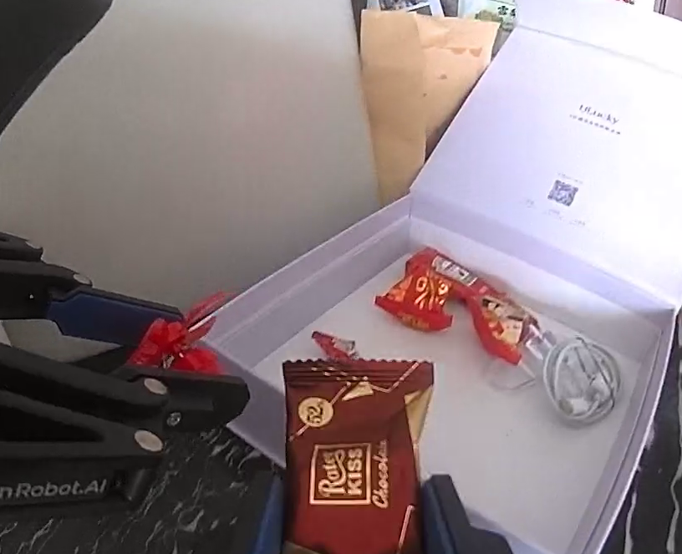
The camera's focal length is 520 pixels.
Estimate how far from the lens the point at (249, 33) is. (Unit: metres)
about 0.322m

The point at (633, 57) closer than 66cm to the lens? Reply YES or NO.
YES

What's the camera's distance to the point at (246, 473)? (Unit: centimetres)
about 25.6cm

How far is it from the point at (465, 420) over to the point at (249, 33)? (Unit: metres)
about 0.289m

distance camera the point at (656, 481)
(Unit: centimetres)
about 25.0cm

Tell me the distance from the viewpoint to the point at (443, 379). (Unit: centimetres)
about 31.4cm

